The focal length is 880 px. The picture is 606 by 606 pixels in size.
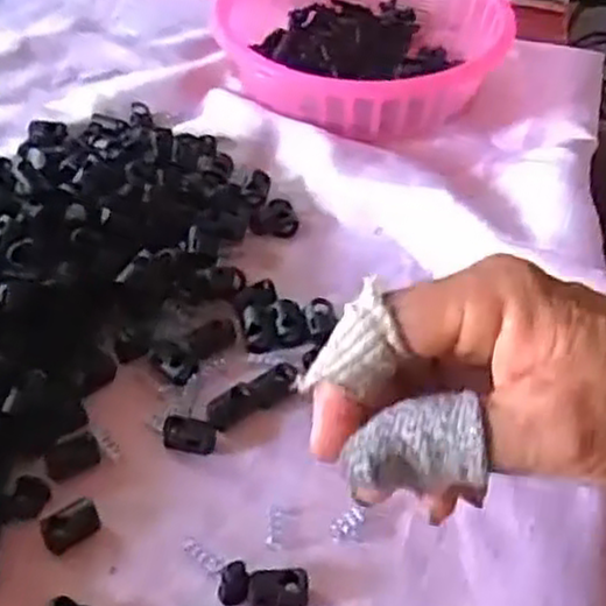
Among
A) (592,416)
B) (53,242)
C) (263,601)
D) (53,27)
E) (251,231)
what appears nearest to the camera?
(592,416)

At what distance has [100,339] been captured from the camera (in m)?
0.368

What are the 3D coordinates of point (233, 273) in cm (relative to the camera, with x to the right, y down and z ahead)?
(-3.1, -1.4, 40.0)

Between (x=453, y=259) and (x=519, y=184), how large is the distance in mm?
59

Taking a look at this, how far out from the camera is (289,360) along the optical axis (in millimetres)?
376

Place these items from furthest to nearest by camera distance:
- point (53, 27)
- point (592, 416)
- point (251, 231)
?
point (53, 27), point (251, 231), point (592, 416)

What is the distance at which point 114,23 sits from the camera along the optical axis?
598mm

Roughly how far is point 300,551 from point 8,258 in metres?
0.168

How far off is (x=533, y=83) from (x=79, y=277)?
0.308m

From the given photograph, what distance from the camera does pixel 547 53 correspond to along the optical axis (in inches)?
21.68

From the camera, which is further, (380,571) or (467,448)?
(380,571)

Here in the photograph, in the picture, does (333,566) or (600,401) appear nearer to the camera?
(600,401)

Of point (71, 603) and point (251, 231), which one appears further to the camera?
point (251, 231)

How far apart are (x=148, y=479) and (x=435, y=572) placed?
110 millimetres

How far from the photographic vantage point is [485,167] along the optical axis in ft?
1.528

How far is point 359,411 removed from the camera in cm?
26.3

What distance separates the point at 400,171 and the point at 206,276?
0.371 feet

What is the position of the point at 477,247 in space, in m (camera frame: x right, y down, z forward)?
(0.079, -0.025, 0.398)

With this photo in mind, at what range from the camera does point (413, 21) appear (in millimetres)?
573

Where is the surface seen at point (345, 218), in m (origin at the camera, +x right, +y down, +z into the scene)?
(0.021, -0.042, 0.437)

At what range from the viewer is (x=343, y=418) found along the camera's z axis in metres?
0.263

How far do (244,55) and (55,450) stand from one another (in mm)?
244

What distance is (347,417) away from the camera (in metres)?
0.263
